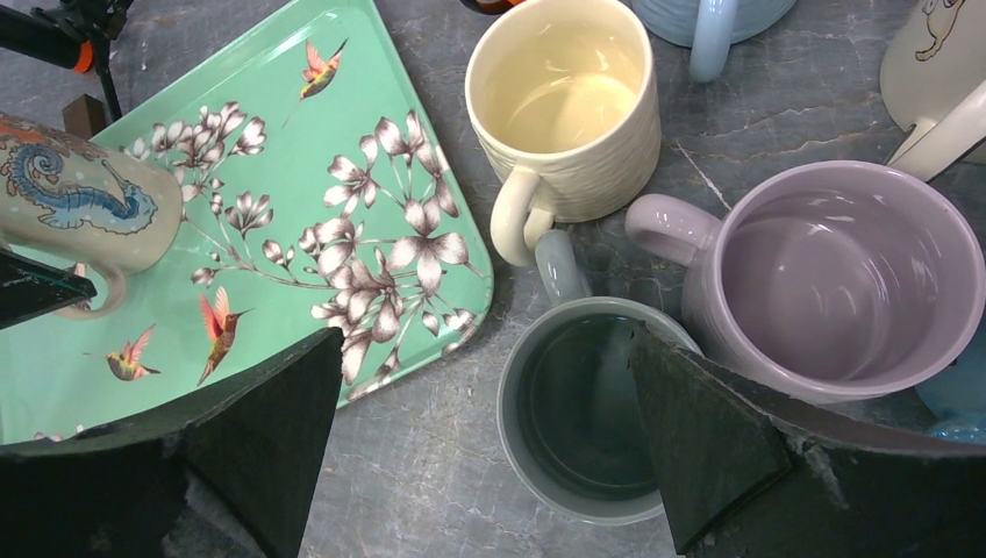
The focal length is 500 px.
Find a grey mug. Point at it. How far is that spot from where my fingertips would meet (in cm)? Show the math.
Where the fingertips would meet: at (485, 337), depth ≈ 15.0 cm
Grey mug: at (573, 438), depth ≈ 28.3 cm
Ahead = object depth - fingertip depth = 28.3 - 15.0 = 13.3 cm
Right of the fingertips ≈ 4.8 cm
Down from the fingertips ≈ 7.2 cm
Total distance = √(ahead² + right² + down²) = √(13.3² + 4.8² + 7.2²) = 15.9 cm
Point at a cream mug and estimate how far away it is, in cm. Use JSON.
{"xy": [933, 70], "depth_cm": 22.8}
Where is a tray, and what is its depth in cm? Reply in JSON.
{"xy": [330, 235], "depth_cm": 35.4}
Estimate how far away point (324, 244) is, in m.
0.35
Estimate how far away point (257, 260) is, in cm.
36.8
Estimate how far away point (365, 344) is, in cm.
33.0
